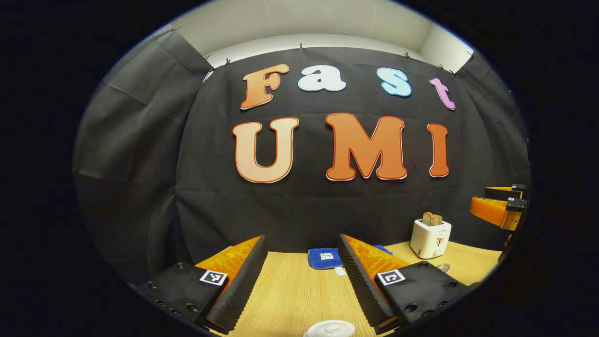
Need depth of the point at (344, 217) from the camera. -> Close to 609 mm.
Using depth, how far is the point at (344, 217) from the point at (257, 72)? -> That's roughly 970 mm.
how far away is the point at (310, 128) from the camera in this shot -> Roughly 651 mm from the viewpoint.
How far away from the viewer does the point at (267, 206) sit? -> 650 mm or so.
Of the two, the point at (257, 72) and the point at (400, 138), which is closest to the camera? -> The point at (400, 138) is nearer the lens.
